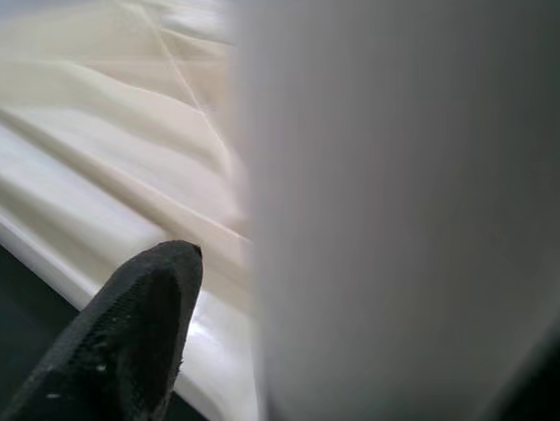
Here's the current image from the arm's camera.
<question>Does the surface at <163, 402> appear closer to the camera than the surface at <545, 15> in this picture? Yes or no?</question>
<answer>yes</answer>
<question>Need depth of the surface at <179, 287> from the camera. Tell me briefly.</question>
<answer>Estimated at 0.084m.</answer>
<question>What distance is the surface at <137, 319> from the camera at? Tell me briefly.</question>
<answer>The surface at <137, 319> sits about 0.067m away.</answer>
<question>what is distance of the surface at <146, 347> to the camera
Tell me briefly.</question>
<answer>Depth: 0.068m.</answer>
<question>How far away from the viewer does the surface at <366, 35> sit? Tell me briefly.</question>
<answer>Estimated at 0.072m.</answer>
<question>Say the depth of the surface at <554, 4>. Tell me briefly.</question>
<answer>About 0.098m from the camera.</answer>
<question>Can you estimate how far the surface at <366, 35> is from the surface at <163, 402>? Tell me briefly.</question>
<answer>Roughly 0.080m in a straight line.</answer>
<question>Estimate the distance that separates the surface at <545, 15> and the surface at <146, 347>. Tell me briefly.</question>
<answer>I'd say 0.122m.</answer>
